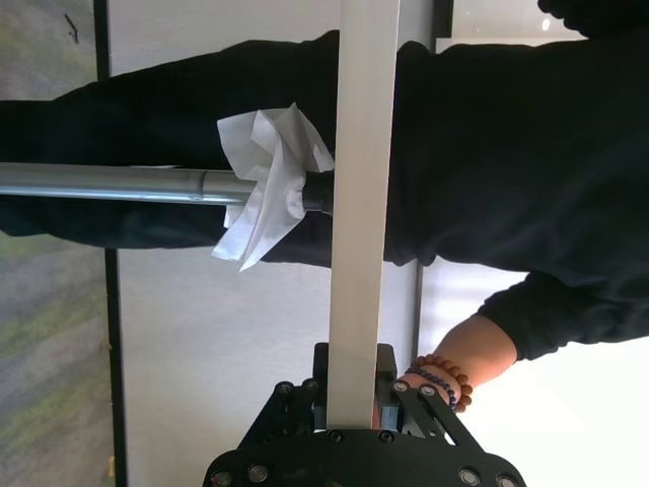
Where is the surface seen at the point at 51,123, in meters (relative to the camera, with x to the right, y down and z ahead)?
(-0.397, -0.178, 0.575)

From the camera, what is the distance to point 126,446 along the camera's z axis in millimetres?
1354

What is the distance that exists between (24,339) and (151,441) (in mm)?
597

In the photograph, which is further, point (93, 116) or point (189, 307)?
point (189, 307)

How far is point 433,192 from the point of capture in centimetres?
50.5

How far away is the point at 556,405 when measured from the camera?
116.9cm

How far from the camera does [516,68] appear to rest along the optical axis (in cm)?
48.2

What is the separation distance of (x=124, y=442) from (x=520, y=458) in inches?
50.64

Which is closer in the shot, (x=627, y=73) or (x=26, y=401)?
(x=627, y=73)

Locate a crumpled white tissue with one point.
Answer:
(266, 182)

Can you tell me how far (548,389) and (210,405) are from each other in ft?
3.427

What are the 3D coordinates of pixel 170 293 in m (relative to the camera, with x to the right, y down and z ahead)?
(-0.488, 0.152, 1.267)

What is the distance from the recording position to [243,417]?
4.258 ft

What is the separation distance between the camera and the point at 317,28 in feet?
3.693

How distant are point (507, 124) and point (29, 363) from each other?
3.812ft

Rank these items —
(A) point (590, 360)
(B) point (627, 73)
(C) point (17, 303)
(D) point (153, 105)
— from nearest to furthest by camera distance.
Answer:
(B) point (627, 73)
(D) point (153, 105)
(C) point (17, 303)
(A) point (590, 360)

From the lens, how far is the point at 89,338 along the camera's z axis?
1.197 m

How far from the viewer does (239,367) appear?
1275 mm
